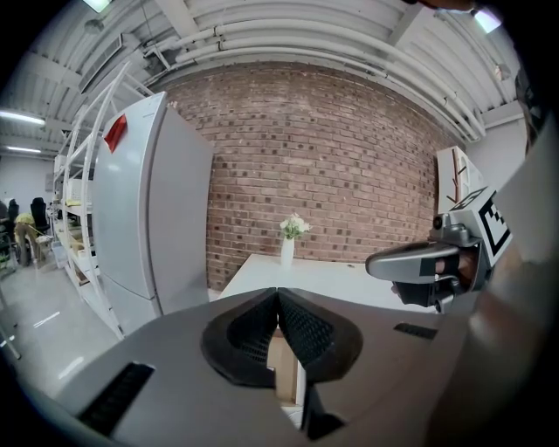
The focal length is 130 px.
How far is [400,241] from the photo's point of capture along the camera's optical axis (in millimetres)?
939

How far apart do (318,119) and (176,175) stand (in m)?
1.037

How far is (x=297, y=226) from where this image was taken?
0.705m

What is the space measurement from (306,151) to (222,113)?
0.763 meters

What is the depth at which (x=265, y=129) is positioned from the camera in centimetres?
85.9

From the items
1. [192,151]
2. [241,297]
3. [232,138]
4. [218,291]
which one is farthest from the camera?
[218,291]

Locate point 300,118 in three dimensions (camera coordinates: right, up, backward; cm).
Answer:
(16.9, 81.9, -84.3)

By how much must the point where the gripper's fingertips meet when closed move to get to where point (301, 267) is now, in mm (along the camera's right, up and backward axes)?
(139, -222, -708)

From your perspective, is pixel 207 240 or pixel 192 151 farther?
pixel 207 240

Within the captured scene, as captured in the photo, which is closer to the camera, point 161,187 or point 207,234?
point 161,187

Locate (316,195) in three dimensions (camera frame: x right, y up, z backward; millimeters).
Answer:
(270, 213, -911)

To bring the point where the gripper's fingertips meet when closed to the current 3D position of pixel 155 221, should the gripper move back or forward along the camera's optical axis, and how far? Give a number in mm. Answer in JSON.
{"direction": "forward", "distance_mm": 321}

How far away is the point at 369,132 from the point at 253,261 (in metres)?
1.367

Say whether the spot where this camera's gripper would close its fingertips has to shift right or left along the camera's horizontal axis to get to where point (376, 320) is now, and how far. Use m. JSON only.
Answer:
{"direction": "right", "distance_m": 0.039}

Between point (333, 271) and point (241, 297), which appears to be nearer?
point (241, 297)

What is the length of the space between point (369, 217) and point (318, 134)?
75.6cm

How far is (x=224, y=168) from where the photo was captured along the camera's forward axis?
35.46 inches

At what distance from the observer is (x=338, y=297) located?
0.511 metres

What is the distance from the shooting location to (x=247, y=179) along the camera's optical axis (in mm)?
907

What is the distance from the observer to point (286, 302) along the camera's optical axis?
0.311 feet

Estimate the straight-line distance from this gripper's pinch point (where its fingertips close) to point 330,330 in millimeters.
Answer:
60

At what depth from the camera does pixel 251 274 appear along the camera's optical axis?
0.663 m

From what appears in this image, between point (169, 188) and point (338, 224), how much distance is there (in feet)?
3.448

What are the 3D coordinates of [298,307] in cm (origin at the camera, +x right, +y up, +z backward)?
(1.3, -5.6, -8.0)

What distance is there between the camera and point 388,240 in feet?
3.082

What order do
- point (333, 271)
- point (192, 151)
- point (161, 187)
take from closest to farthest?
point (161, 187) → point (192, 151) → point (333, 271)

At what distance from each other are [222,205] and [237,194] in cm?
14.2
